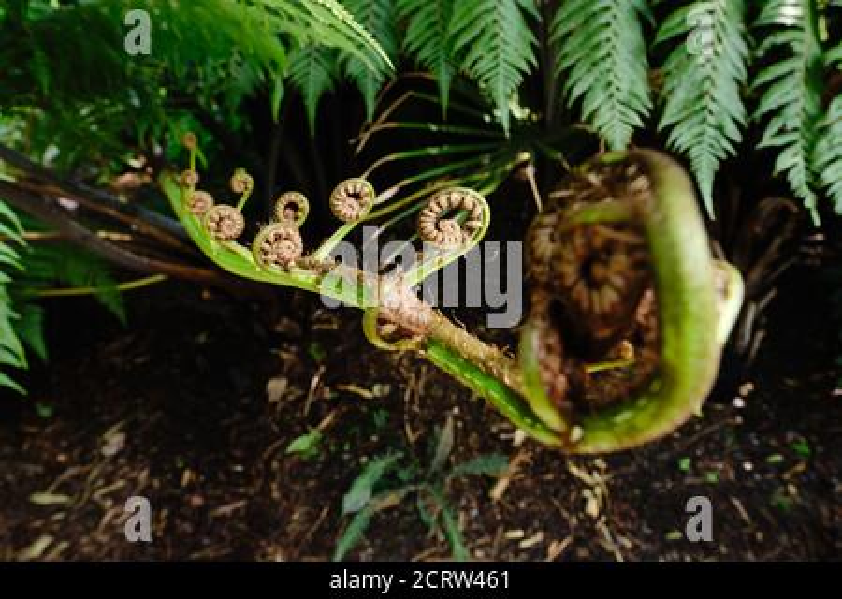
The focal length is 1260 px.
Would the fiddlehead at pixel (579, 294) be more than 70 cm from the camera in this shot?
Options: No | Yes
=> No
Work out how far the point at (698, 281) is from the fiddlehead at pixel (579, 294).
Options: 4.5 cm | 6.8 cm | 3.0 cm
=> 4.5 cm
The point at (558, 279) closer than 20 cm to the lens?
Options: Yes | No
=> No
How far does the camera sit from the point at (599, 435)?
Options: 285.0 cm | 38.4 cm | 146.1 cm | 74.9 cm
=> 38.4 cm
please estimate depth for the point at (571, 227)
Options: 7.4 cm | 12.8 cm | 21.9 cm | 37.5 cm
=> 37.5 cm
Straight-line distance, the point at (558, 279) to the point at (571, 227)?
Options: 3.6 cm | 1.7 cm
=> 1.7 cm
